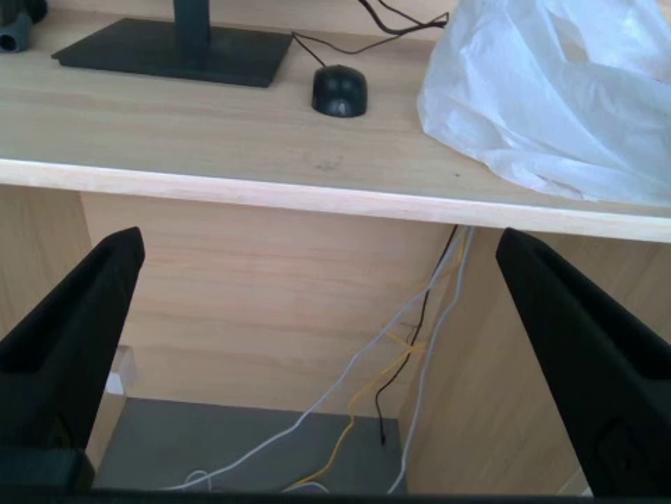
> How far is the shopping bag away from the monitor stand (m)? Answer in JSON.
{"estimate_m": 0.377}
> need width of the mouse
Use m. Answer in JSON.
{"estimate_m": 0.048}
> Checking: how far is the monitor stand from my camera right now (m)? Answer in JSON.
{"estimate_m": 0.485}
> Work out which of the mouse and the shopping bag is closer to the camera. Answer in JSON.
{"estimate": "shopping bag"}
